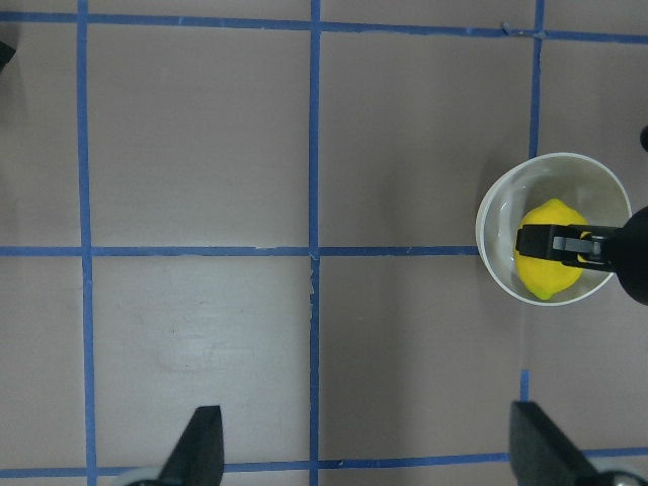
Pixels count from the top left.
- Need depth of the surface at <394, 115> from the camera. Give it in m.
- ~0.509 m
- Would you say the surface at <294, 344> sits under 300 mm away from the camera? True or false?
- false
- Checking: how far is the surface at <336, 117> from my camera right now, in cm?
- ~50.5 cm
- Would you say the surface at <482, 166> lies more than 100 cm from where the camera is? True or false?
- false
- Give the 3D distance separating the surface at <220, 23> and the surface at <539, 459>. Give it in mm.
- ~496 mm
